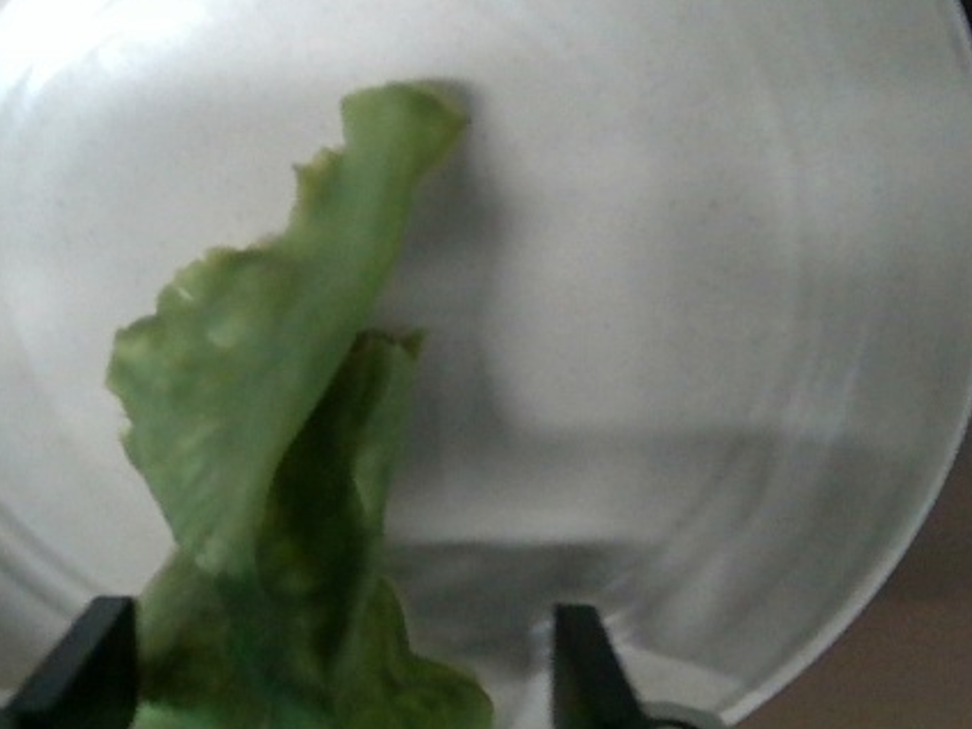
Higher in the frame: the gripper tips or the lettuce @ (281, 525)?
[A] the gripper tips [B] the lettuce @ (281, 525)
[B]
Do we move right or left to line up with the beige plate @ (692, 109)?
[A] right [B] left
[A]
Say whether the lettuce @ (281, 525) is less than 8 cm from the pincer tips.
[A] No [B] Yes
[B]
